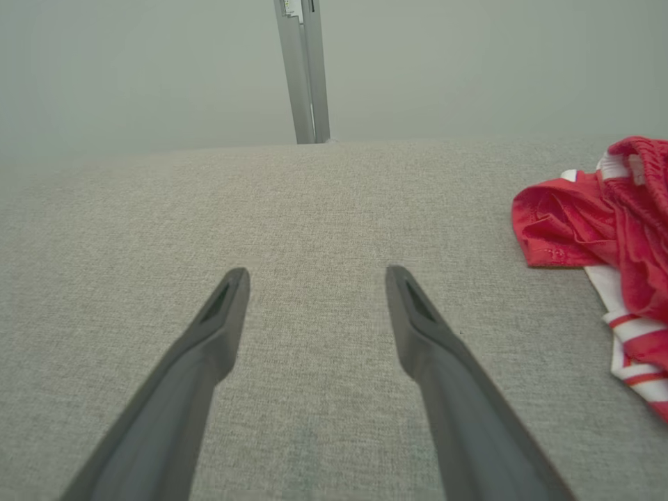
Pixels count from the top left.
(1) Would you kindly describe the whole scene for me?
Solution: Two dark gripper fingers reach in from the bottom of the view over a mostly empty, flat grey area. A crumpled red and white garment is partly visible at the right edge. In the background there is a plain pale backdrop with a grey metal-looking upright post near the top.
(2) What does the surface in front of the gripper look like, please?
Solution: It is a flat, grey surface with a woven, fabric-like texture.
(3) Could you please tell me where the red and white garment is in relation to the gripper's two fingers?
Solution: The red and white garment is to the right of the gripper's two fingers.
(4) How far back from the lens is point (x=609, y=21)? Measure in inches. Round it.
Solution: 20 in
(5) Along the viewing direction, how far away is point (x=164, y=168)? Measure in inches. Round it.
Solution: 14 in
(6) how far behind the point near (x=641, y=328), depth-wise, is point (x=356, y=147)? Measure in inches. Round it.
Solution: 8 in
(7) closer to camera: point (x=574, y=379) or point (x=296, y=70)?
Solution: point (x=574, y=379)
